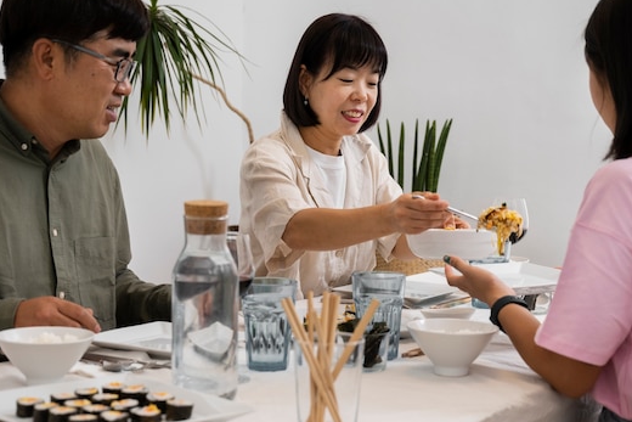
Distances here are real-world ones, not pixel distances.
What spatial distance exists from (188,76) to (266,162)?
1957mm

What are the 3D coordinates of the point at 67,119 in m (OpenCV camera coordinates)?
(-0.56, -0.20, 1.98)

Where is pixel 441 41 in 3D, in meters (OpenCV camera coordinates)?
(0.71, -0.95, 5.03)

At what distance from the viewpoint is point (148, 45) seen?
4.08 meters

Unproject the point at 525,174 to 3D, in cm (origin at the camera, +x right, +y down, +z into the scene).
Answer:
(113, -20, 481)

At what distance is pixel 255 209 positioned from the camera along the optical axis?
250 cm

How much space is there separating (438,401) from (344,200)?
1.48 metres

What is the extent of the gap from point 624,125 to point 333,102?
1.31 metres

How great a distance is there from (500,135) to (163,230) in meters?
1.89

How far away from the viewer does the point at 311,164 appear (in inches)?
106

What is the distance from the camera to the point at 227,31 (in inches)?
201

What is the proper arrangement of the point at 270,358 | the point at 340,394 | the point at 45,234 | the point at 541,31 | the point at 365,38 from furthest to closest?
1. the point at 541,31
2. the point at 365,38
3. the point at 45,234
4. the point at 270,358
5. the point at 340,394

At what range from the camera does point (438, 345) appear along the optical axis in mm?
1510

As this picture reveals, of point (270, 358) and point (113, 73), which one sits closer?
point (270, 358)

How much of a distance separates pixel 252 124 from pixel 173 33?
1280mm

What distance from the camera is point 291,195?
8.09ft

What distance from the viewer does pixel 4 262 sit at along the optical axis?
6.14 feet

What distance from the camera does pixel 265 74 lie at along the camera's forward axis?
5.38 metres

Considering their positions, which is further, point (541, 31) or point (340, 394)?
point (541, 31)

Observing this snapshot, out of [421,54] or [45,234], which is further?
[421,54]

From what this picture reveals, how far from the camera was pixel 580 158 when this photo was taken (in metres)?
4.65

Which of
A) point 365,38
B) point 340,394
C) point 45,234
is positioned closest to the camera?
point 340,394

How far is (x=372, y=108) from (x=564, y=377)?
1.60 meters
